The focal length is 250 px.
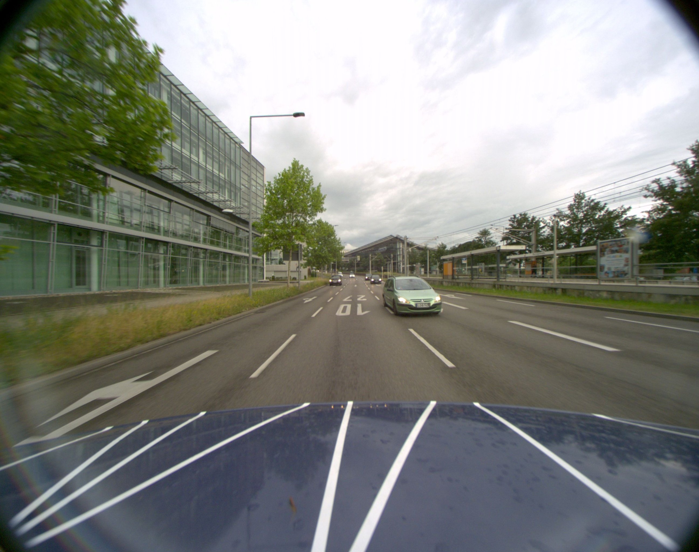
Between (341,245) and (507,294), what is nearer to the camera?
(507,294)

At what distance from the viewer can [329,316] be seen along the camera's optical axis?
411 inches

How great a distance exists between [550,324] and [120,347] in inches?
459

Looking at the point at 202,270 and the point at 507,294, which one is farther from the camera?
the point at 202,270

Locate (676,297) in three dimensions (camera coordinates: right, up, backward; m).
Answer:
(12.16, -0.69, -9.18)

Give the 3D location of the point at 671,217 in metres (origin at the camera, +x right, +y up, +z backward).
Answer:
(32.97, 6.30, -25.28)

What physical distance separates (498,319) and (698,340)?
413 centimetres

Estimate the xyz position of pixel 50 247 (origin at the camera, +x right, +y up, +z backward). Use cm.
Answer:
(-1583, 163, -1292)

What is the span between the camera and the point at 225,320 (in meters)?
9.42

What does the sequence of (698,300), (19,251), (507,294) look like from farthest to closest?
1. (19,251)
2. (507,294)
3. (698,300)

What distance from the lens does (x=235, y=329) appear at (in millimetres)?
8414

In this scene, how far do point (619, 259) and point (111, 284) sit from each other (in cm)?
3320

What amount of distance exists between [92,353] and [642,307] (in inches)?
676

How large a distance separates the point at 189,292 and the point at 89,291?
5.31 metres

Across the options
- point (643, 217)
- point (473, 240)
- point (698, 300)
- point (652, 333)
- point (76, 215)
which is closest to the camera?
point (652, 333)

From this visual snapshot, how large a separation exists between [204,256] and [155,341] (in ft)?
74.0

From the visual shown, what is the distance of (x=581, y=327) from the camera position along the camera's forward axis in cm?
722

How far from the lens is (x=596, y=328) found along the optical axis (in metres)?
7.10

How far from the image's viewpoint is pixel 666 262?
89.8 ft

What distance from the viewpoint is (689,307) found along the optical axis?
28.9ft

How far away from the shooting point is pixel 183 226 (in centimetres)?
2336

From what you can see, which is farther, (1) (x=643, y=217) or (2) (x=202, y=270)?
(1) (x=643, y=217)

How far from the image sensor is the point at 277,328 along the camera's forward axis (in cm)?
824
